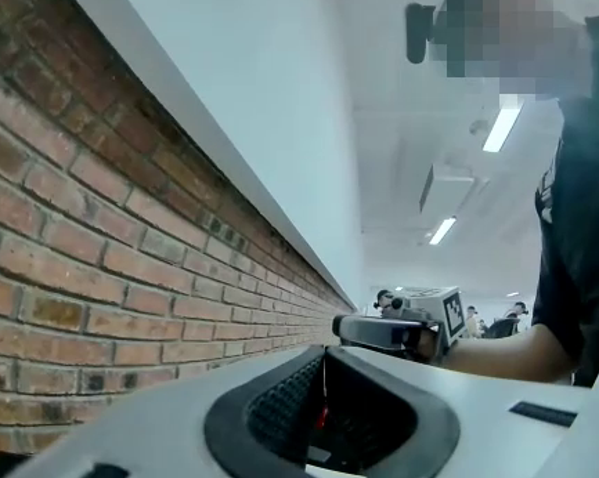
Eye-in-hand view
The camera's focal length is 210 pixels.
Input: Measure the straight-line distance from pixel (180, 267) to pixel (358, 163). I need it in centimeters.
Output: 277.1 cm
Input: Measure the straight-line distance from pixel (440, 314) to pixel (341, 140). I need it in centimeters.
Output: 158.4 cm
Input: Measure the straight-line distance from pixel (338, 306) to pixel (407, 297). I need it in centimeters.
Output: 258.2 cm
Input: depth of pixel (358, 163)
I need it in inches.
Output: 108.3 in
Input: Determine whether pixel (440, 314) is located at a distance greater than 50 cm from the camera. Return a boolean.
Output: false
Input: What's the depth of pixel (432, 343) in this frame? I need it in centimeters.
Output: 21.2 cm
